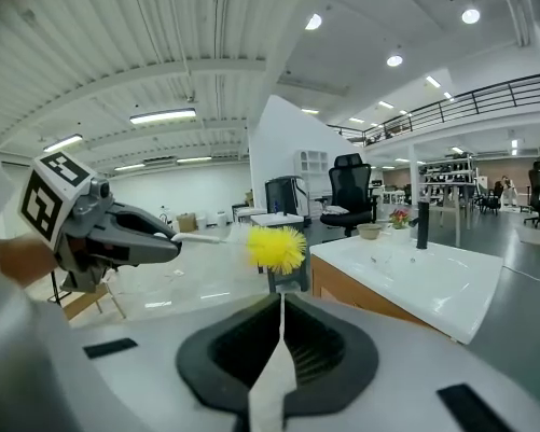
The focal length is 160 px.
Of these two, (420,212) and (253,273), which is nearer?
(420,212)

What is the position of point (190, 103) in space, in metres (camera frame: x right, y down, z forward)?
(-1.573, -2.151, 2.639)

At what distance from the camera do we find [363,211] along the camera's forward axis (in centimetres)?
159.3

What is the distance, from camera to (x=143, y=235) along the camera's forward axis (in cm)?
16.4

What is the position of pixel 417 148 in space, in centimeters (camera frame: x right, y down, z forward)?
(509.4, -240.8, 411.9)

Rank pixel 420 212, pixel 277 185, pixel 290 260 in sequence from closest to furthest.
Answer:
1. pixel 290 260
2. pixel 420 212
3. pixel 277 185

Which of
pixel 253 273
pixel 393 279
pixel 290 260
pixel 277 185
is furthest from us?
pixel 277 185

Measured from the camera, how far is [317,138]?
4.213m

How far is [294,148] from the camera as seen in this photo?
3929 millimetres

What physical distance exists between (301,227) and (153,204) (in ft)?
17.398

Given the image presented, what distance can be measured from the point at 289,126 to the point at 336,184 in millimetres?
2730

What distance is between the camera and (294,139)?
3.922m

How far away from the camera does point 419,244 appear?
0.470 m

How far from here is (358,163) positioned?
176.3cm

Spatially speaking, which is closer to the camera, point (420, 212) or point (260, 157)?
point (420, 212)

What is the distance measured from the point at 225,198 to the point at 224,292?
3.712m

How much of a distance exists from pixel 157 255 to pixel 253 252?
116mm

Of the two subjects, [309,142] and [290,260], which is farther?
[309,142]

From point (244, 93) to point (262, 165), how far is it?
1545 mm

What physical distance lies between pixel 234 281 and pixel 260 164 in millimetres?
2557

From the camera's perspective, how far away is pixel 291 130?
387.3 centimetres

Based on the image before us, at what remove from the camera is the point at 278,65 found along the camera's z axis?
5.425 ft

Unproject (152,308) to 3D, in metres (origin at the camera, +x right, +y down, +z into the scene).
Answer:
(-1.335, 1.028, 1.481)
